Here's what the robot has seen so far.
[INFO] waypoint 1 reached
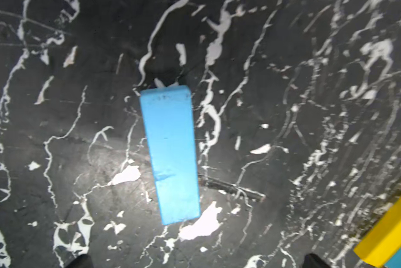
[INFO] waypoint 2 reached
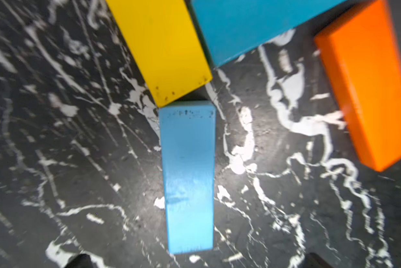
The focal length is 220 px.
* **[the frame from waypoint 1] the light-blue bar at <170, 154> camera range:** 13.6 centimeters
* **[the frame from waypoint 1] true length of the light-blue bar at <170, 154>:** 8.9 centimeters
